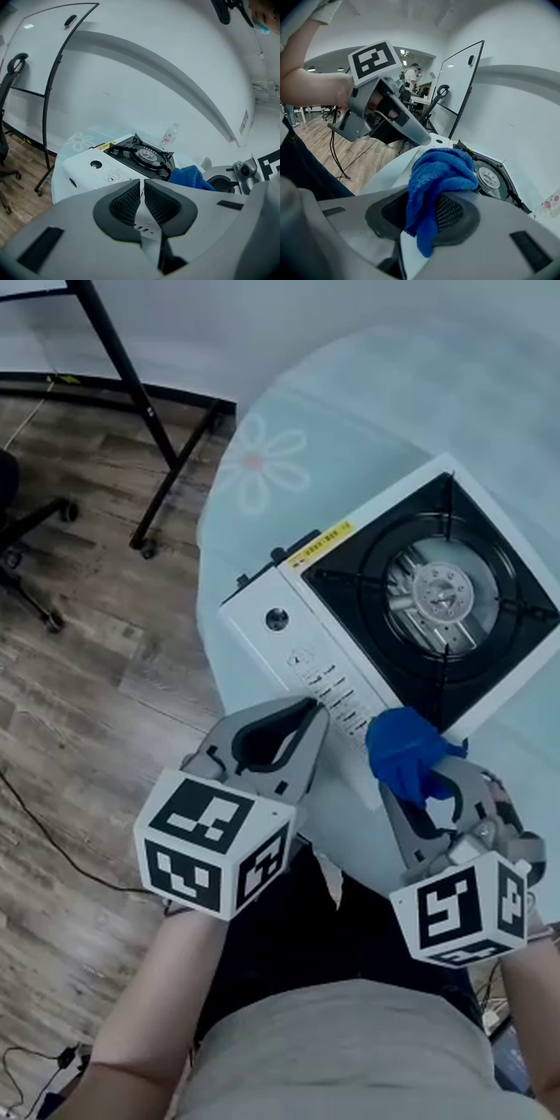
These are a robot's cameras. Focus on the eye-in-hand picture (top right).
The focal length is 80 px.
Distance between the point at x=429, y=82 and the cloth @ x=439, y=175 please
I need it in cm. roughly 325.0 cm
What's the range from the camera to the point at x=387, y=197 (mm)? It's roughly 65 mm from the lens.
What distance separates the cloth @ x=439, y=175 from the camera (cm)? The depth is 7.6 cm.
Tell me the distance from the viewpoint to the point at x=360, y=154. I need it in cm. Close to 111.8 cm.
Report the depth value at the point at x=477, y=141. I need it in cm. 87.8 cm.
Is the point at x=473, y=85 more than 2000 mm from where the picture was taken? No
